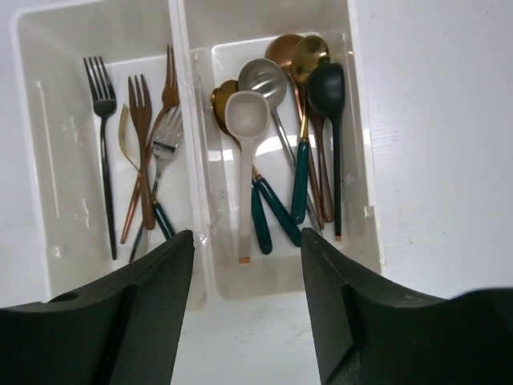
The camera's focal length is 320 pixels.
claw tip to the copper-brown fork at pixel 170,94 distance (inches): 9
